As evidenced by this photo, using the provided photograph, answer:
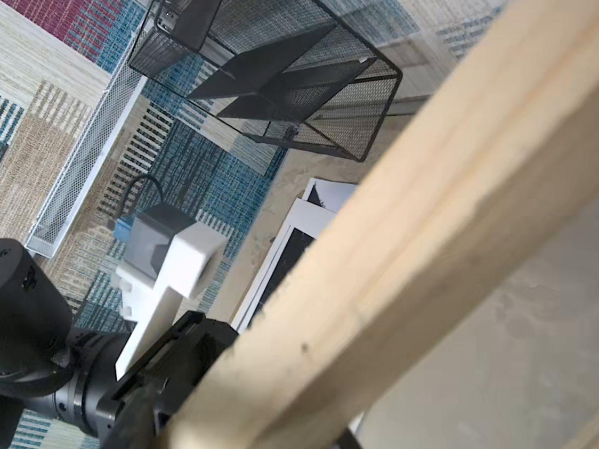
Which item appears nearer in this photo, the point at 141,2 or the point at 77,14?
the point at 77,14

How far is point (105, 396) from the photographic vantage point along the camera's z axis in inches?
6.76

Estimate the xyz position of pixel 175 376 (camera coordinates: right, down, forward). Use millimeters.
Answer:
(-69, 79, 192)

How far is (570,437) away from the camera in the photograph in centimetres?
31.8

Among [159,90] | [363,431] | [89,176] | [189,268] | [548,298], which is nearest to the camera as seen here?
[189,268]

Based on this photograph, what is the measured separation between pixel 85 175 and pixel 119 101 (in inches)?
5.60

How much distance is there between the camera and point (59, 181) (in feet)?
1.929

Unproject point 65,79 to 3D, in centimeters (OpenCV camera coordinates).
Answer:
(-45.4, -26.5, 61.6)

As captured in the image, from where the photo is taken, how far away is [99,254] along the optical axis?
0.716 m

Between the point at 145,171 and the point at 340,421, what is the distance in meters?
0.758

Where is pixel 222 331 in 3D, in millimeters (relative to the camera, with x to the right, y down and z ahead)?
(-53, 67, 240)

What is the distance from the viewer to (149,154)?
0.732 meters

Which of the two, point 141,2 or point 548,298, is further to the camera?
point 141,2

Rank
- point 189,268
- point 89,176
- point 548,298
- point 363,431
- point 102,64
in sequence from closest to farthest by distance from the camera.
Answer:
1. point 189,268
2. point 548,298
3. point 363,431
4. point 89,176
5. point 102,64

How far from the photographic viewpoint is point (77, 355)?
0.213 meters

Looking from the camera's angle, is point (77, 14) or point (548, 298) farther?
point (77, 14)

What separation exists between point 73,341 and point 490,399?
351mm

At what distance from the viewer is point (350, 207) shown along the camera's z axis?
0.203 ft

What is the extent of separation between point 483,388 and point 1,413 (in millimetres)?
393

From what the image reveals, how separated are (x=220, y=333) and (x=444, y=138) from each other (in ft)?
0.692

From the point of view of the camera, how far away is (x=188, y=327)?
0.240 meters

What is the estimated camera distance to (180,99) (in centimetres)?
74.4

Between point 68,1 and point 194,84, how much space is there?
0.913ft
